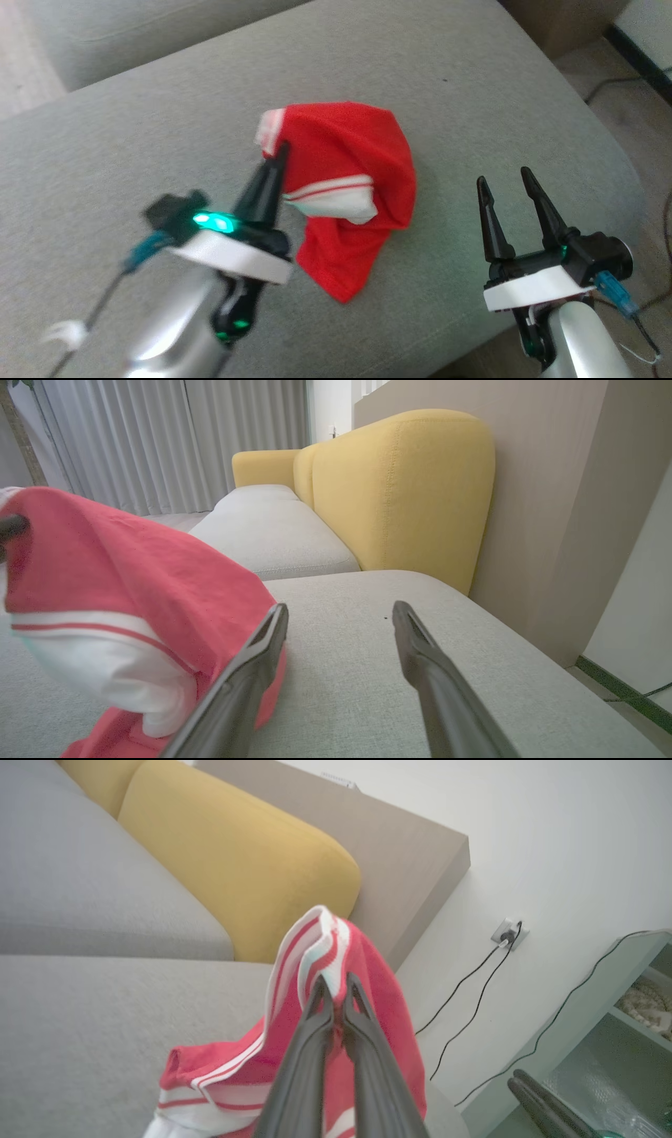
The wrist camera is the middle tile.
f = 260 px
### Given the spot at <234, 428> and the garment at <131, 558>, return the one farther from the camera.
the spot at <234, 428>

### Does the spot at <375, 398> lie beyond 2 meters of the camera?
no

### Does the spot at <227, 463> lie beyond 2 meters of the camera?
yes

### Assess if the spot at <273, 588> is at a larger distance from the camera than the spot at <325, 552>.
no

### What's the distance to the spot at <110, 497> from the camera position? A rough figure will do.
roughly 3.0 meters

